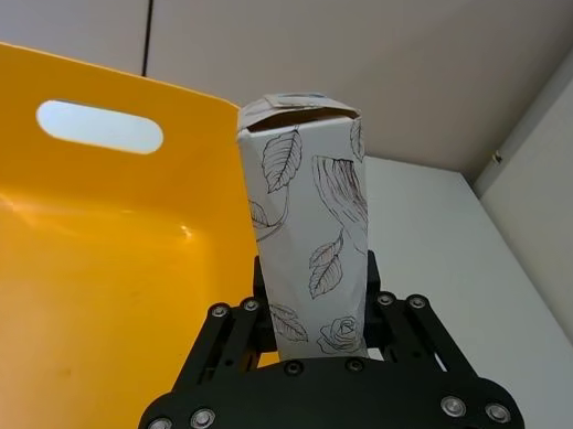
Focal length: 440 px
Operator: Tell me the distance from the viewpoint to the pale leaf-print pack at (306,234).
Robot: ~12.4 cm
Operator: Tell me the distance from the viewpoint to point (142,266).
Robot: ~31.6 cm
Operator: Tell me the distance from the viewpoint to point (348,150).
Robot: ~11.4 cm
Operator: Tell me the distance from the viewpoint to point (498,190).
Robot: ~56.5 cm
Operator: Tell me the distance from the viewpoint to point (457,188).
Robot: ~57.8 cm
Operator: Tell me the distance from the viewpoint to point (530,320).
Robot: ~42.9 cm
